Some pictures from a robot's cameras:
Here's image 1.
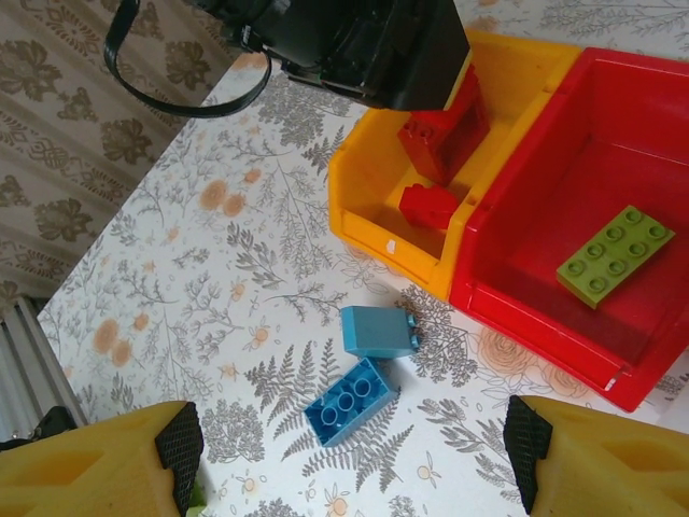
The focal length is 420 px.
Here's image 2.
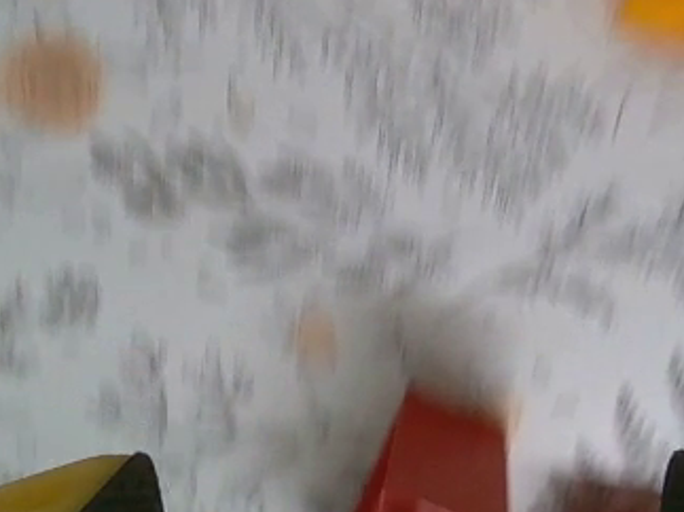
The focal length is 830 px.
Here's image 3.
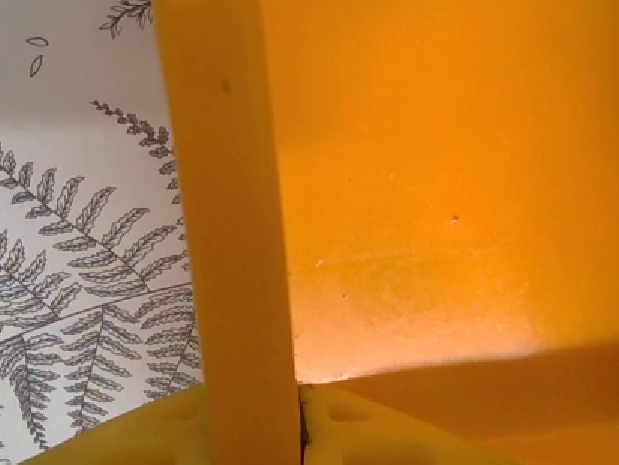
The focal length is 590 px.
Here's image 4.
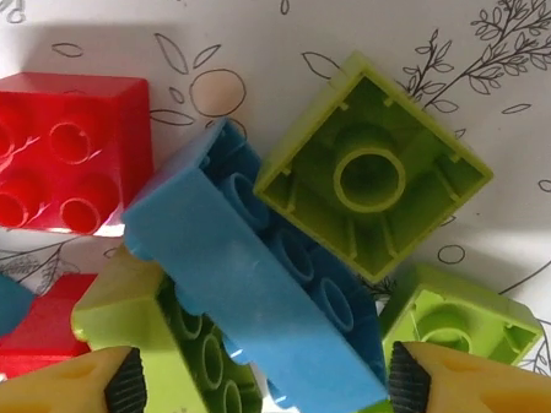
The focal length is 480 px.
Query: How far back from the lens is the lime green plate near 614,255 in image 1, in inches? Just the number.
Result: 10
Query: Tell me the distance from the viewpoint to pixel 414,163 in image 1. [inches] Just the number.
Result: 14
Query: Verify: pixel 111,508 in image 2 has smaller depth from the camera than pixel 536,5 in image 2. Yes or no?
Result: Yes
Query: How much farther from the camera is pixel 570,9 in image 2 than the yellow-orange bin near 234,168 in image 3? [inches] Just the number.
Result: 6
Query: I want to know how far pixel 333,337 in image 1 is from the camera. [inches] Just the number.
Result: 14
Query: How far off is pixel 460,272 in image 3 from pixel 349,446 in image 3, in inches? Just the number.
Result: 4
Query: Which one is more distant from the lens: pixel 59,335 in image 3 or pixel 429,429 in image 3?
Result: pixel 59,335 in image 3
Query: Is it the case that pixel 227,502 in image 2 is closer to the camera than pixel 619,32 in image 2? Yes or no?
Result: No
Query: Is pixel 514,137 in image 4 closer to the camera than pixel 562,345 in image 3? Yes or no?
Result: Yes
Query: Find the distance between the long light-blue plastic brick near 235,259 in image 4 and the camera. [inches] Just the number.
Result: 3
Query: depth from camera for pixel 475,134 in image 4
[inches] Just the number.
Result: 4
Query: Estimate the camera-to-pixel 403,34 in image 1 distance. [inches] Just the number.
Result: 8
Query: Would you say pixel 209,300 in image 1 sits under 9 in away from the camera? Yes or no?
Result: No
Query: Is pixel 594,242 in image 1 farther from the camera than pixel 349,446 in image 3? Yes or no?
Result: Yes
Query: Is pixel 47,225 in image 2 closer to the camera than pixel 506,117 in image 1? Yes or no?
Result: Yes
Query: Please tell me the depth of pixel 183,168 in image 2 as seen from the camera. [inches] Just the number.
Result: 9
